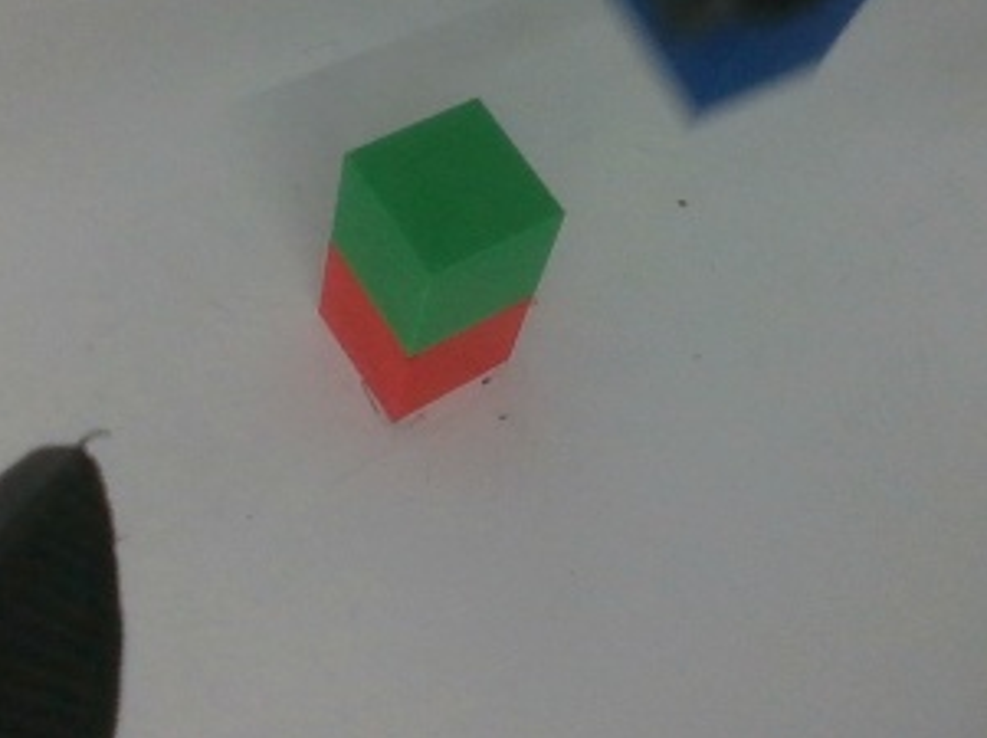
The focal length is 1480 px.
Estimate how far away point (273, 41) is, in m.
0.617
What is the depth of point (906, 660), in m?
0.502
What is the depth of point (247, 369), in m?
0.516
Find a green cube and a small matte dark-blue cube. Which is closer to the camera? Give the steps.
Green cube: pixel (447, 211), depth ≈ 44.3 cm
Small matte dark-blue cube: pixel (732, 57), depth ≈ 38.3 cm
Compare the depths: 38.3 < 44.3
Closer to the camera: small matte dark-blue cube
